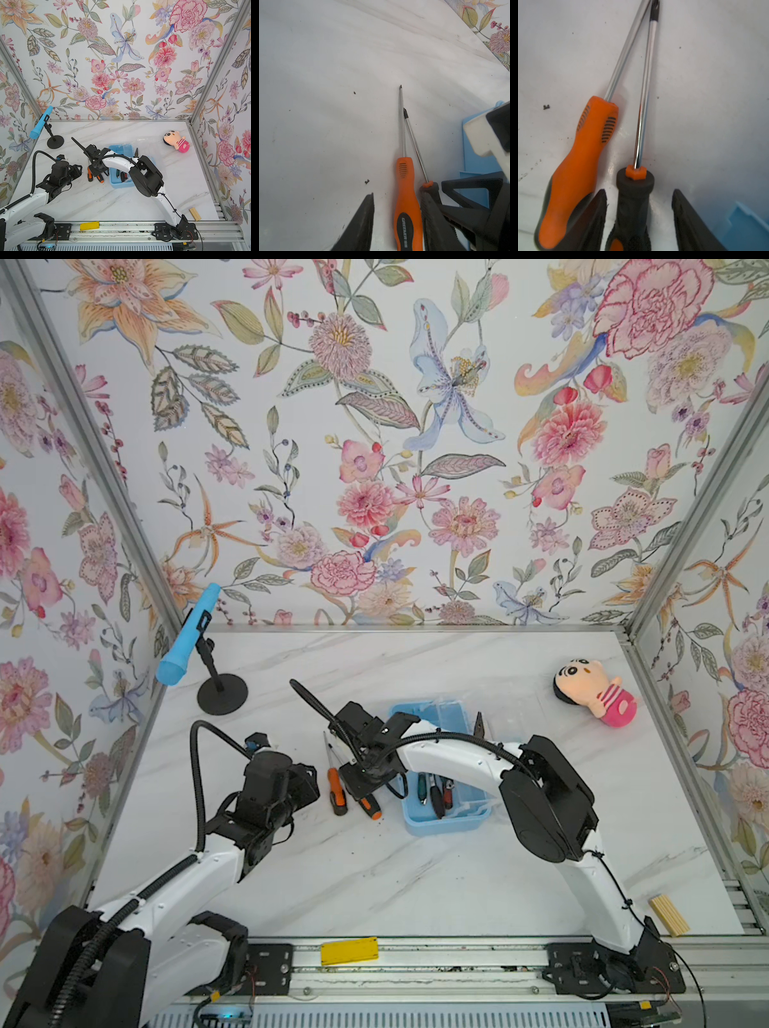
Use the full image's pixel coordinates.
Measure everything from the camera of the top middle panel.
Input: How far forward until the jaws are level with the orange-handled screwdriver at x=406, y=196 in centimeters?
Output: ~4.4 cm
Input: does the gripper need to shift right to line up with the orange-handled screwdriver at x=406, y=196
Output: yes
